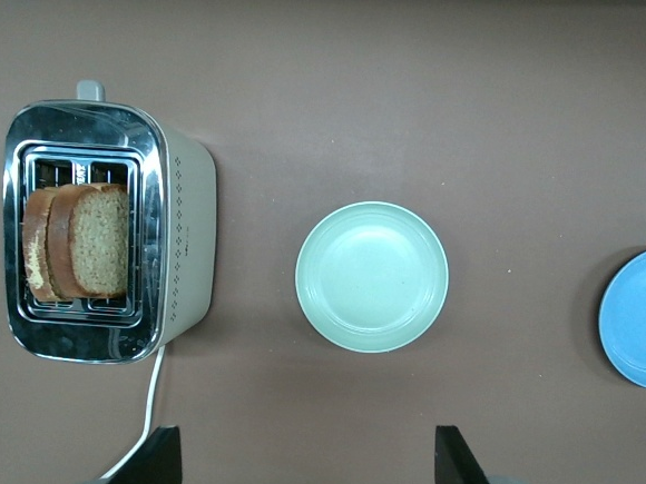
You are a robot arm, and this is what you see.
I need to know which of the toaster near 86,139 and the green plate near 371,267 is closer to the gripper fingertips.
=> toaster
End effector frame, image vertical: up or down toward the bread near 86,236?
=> up
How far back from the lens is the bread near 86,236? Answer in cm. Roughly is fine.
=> 38
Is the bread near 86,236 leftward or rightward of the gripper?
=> left
